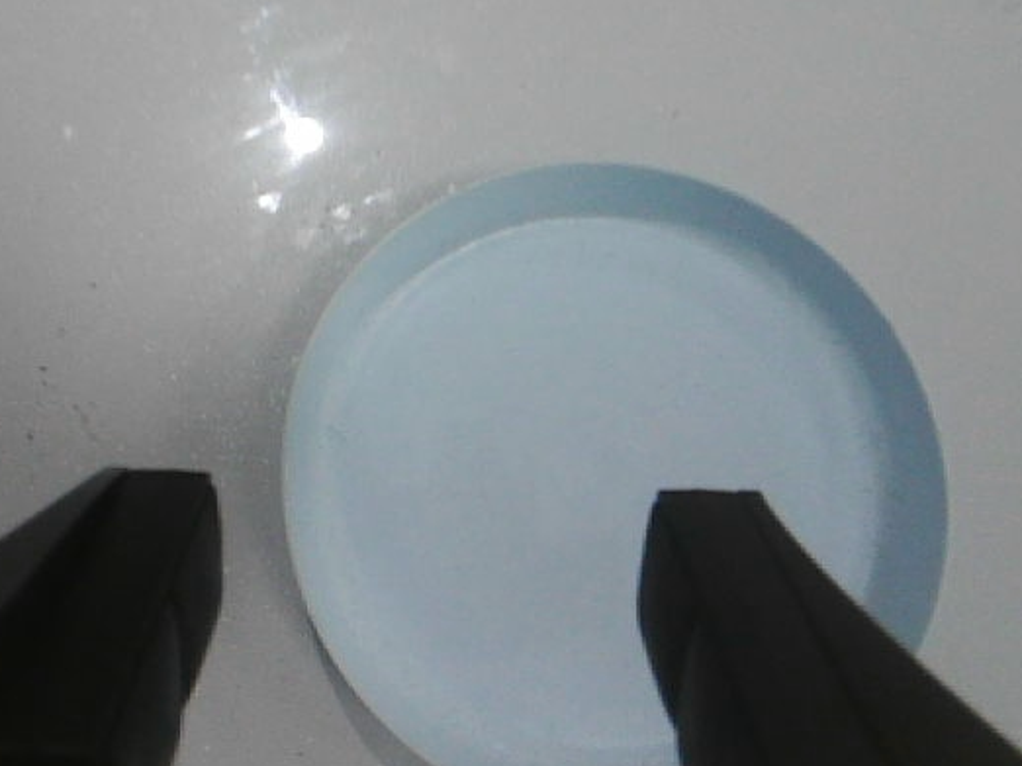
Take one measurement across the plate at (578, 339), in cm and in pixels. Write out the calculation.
Actual span ≈ 18.9 cm
Edge pixels: (346, 677), (854, 283)
Span in the image = √((854 − 346)² + (677 − 283)²) = 643 px
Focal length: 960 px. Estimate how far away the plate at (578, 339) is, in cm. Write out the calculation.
Depth = focal length × actual span ÷ span in the image = 960 × 18.9 ÷ 643 = 28.2 cm
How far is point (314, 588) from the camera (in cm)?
27.3
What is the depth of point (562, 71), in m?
0.327
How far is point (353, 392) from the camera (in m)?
0.290
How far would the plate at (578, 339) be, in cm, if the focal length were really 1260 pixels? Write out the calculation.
Depth = focal length × actual span ÷ span in the image = 1260 × 18.9 ÷ 643 = 37.0 cm
